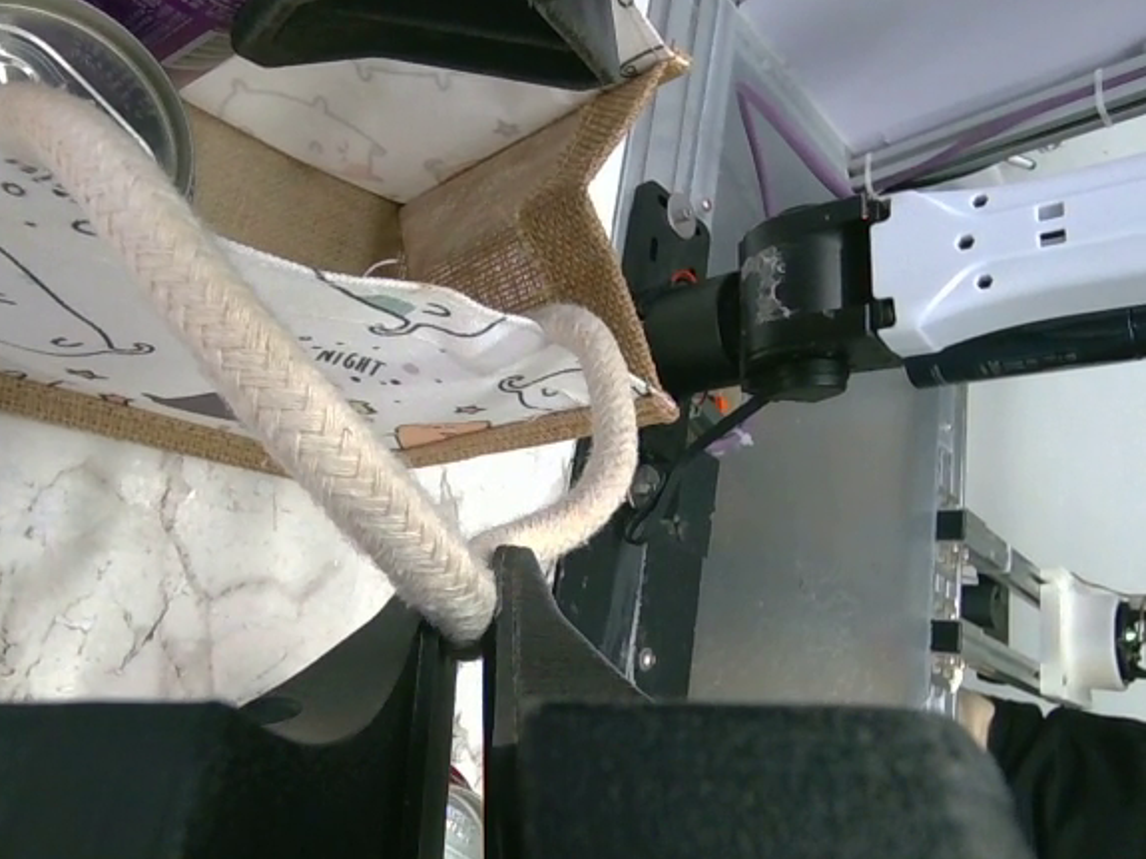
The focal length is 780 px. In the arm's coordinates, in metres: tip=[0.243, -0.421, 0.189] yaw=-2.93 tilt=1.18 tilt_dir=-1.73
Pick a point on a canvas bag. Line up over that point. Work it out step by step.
Canvas bag: pixel (511, 236)
Spot straight below the gripper: (169, 578)
Gap right in the image ≈ 0.051 m
Gap up in the image ≈ 0.100 m
Image right, in the arm's axes = (cos(yaw), sin(yaw)) = (cos(-2.93), sin(-2.93)) = (-0.978, -0.210)
Image up, in the arm's axes = (-sin(yaw), cos(yaw)) = (0.210, -0.978)
Move = gap right * image right + gap up * image up = 0.051 * (-0.978, -0.210) + 0.100 * (0.210, -0.978) = (-0.029, -0.109) m
Goal = tip + move = (0.243, -0.421) + (-0.029, -0.109) = (0.214, -0.530) m
Distance to move = sqrt((-0.029)^2 + (-0.109)^2) = 0.113 m
Lined up before the move (within 0.02 m)? 0.113 >= 0.02, so no
